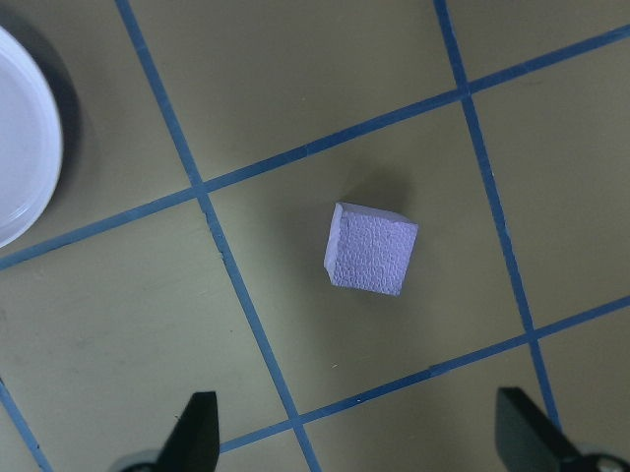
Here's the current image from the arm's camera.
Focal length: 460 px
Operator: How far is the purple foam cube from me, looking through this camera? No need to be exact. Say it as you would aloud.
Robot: thirty-four centimetres
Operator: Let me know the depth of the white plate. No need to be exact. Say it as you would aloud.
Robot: thirty-seven centimetres
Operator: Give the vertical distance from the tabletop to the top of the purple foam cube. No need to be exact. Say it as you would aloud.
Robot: six centimetres
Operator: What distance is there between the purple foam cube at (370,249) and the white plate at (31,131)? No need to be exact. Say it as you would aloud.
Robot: twenty-nine centimetres
